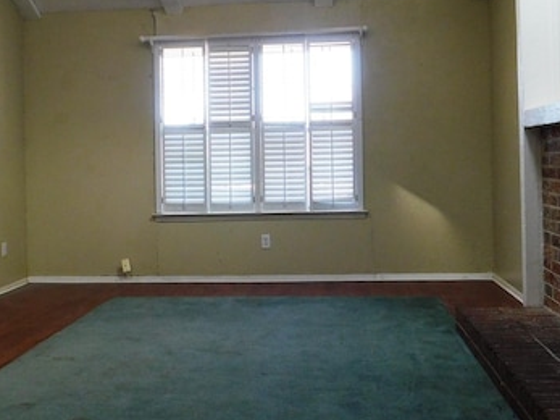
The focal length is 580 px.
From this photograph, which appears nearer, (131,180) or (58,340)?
(58,340)

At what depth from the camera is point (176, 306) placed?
441 centimetres

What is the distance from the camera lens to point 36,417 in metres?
2.51

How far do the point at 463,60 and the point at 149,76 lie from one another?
2851mm

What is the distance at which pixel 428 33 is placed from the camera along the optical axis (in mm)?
5068

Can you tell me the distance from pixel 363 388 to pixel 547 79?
83.9 inches

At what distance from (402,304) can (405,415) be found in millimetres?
1907

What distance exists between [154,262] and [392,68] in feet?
9.14

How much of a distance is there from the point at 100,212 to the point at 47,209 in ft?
1.70

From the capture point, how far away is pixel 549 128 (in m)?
3.33

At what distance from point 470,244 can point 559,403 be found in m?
3.08

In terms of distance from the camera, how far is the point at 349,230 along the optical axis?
5.21m

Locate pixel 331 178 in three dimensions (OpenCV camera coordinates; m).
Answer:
(0.46, -0.29, 5.22)

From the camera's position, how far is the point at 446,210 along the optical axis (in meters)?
5.16

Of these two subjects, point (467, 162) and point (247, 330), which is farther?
point (467, 162)

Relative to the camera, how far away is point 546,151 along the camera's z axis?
3.42 metres

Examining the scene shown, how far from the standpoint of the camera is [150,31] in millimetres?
5218

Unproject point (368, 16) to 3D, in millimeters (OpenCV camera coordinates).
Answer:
(796, -1736, 5072)

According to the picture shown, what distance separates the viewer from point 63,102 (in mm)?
5348

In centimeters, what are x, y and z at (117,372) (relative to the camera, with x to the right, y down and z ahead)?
(-83, 81, 303)
